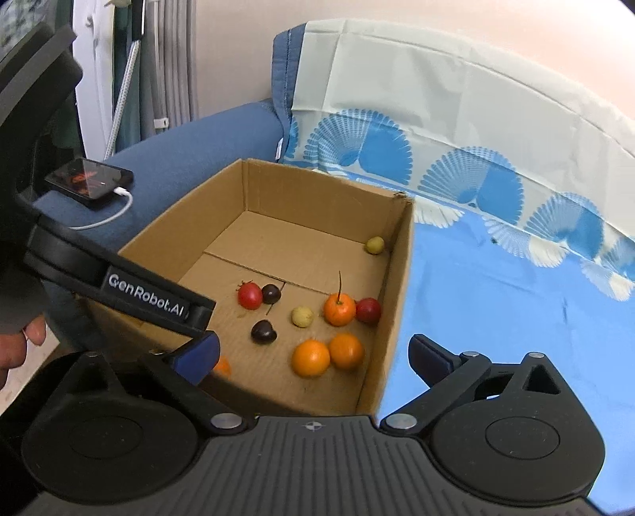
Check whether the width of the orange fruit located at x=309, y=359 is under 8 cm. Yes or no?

Yes

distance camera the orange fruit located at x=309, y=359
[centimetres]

27.8

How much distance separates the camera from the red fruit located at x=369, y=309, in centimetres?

34.6

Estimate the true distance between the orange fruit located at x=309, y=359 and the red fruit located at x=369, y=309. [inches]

4.1

